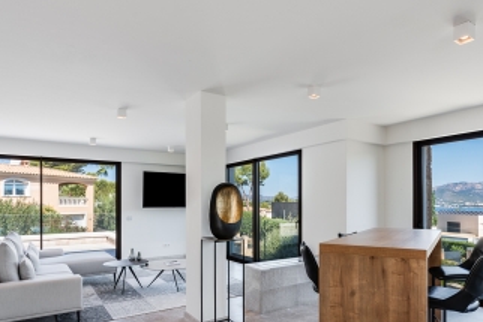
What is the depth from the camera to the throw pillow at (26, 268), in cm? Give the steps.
Opposite edges: (26, 257), (26, 280)
Real span across the view ≈ 25.4 cm
Span in the image = 280 - 257 = 23 px
Focal length ≈ 350 px
Distance from the camera = focal length · real span / span in the image = 350 · 25.4 / 23 = 386.5 cm
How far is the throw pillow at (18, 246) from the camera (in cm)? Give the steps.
Opposite edges: (9, 232), (25, 255)
Real span across the view ≈ 38.4 cm
Span in the image = √((25 - 9)² + (255 - 232)²) = 28 px
Distance from the camera = focal length · real span / span in the image = 350 · 38.4 / 28 = 480.0 cm
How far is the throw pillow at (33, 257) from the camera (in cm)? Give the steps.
Opposite edges: (30, 242), (38, 273)
Real span across the view ≈ 45.4 cm
Span in the image = √((38 - 30)² + (273 - 242)²) = 32 px
Distance from the camera = focal length · real span / span in the image = 350 · 45.4 / 32 = 496.6 cm
